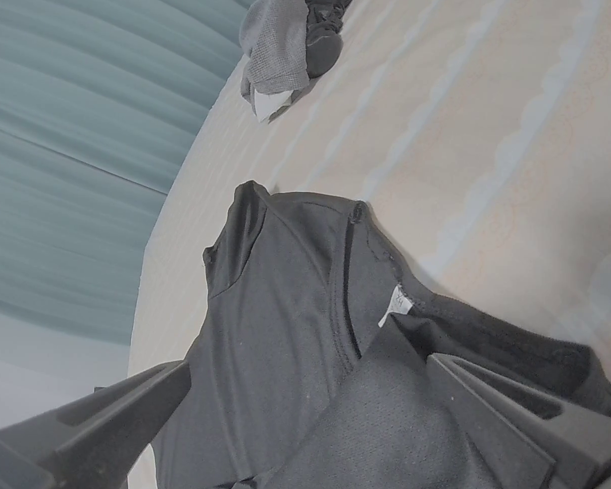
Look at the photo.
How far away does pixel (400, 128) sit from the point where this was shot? 18.3 cm
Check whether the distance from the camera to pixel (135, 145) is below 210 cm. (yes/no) yes
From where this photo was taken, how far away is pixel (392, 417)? 11.4 cm
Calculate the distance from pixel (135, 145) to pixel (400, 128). 164.2 cm
